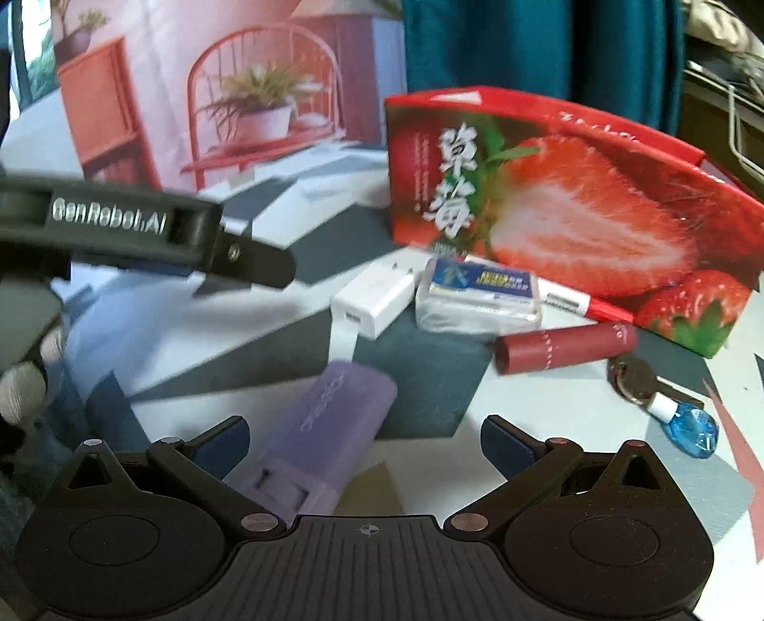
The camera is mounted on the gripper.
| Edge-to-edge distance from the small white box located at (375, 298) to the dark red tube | 2.5 inches |
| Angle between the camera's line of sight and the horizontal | 40 deg |
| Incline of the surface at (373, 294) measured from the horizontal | 3 deg |
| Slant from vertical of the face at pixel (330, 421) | 89 deg |
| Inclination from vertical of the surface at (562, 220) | 0 deg |
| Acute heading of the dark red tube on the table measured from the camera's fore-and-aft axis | 85 deg |
